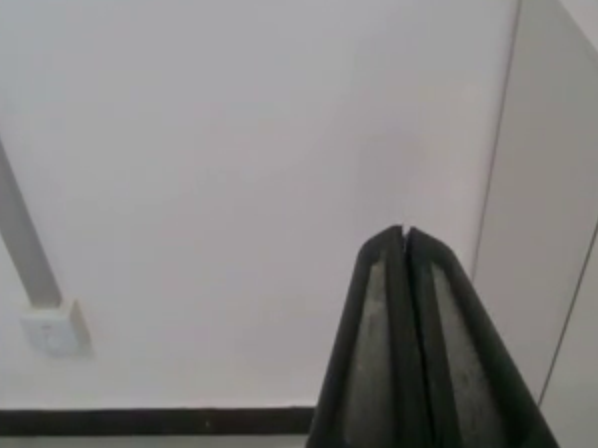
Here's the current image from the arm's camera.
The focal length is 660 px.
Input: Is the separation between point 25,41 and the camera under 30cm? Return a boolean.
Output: False
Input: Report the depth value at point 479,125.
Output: 57.0cm
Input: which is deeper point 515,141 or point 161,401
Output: Point 161,401
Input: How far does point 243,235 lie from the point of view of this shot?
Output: 64.8cm
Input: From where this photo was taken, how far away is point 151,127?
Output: 58.1cm
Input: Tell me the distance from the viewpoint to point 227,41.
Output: 53.6cm
